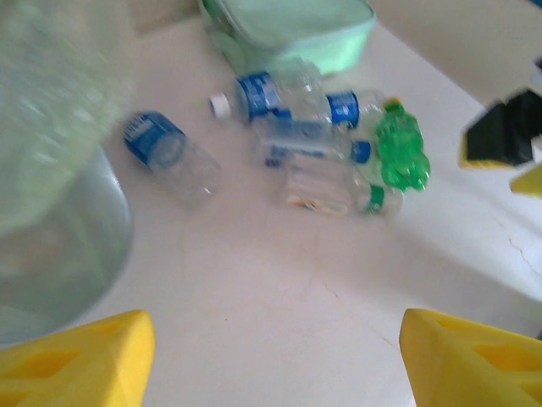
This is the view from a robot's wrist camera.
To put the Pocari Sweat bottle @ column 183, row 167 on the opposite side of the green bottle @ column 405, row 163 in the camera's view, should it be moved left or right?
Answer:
right
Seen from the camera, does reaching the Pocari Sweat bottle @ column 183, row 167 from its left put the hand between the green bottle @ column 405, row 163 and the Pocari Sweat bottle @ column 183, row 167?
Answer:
no
